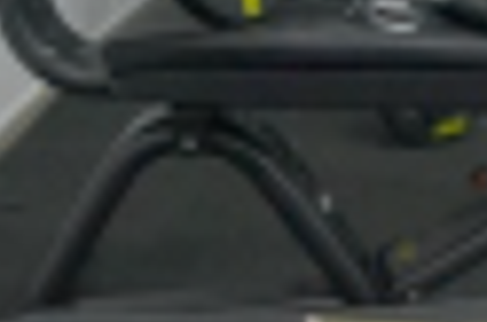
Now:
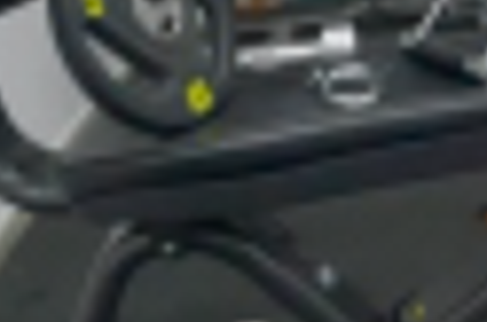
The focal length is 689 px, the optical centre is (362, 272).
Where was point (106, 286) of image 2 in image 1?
[114, 176]
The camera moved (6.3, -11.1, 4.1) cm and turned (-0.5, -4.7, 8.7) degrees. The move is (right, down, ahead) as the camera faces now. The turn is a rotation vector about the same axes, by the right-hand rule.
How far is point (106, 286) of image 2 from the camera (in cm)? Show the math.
In image 1: (114, 176)
Lens distortion: too large to triangulate
Depth by eye ≈ 88.3 cm
